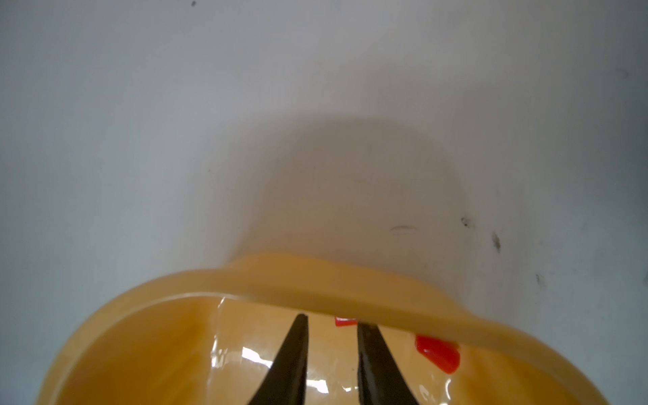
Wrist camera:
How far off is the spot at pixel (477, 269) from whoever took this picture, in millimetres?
122 mm
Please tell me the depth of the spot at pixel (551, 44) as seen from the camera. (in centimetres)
12.0 cm
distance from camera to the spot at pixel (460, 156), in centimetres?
12.2 cm
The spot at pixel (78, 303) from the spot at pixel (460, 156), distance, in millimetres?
225 mm
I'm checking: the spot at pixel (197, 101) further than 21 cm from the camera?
no
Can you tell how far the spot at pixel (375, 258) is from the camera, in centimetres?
12.4 cm
